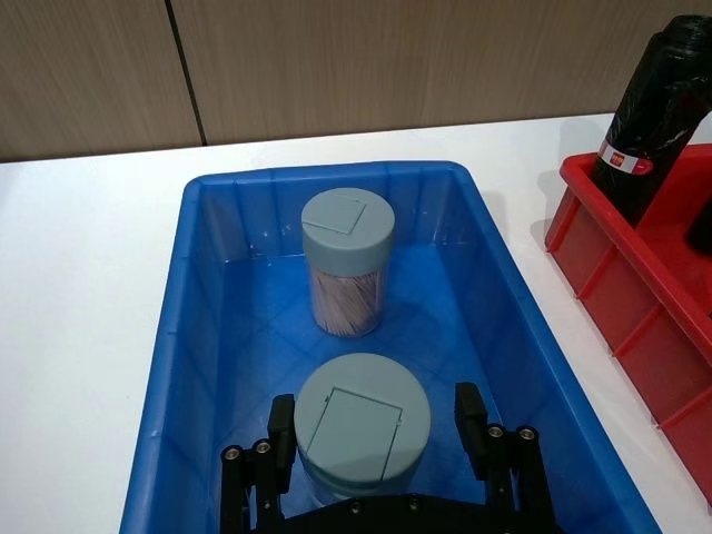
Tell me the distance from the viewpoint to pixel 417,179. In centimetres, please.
28.0 centimeters

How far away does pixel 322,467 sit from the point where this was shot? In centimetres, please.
15.2 centimeters

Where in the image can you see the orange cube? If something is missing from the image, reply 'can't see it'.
can't see it

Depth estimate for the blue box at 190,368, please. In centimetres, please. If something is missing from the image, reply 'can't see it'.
19.5 centimeters

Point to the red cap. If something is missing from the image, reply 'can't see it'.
can't see it

